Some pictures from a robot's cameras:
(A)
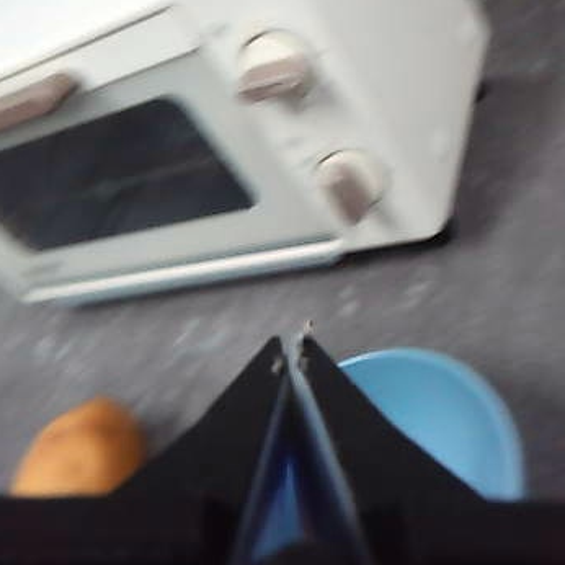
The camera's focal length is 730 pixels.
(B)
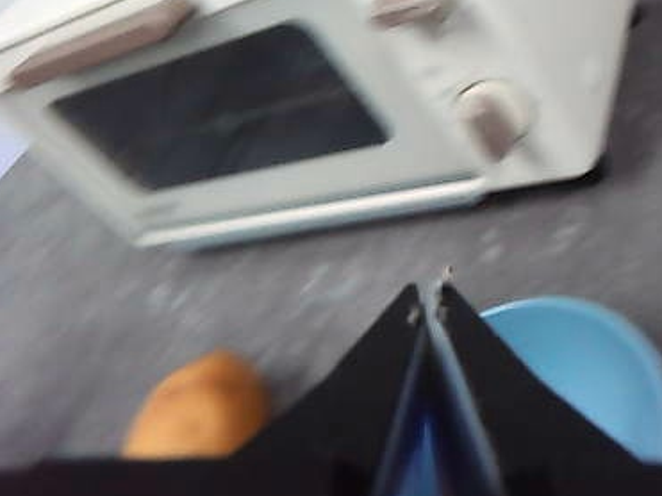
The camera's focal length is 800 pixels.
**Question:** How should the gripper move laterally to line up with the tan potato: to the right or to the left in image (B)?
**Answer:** left

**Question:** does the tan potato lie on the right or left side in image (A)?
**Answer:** left

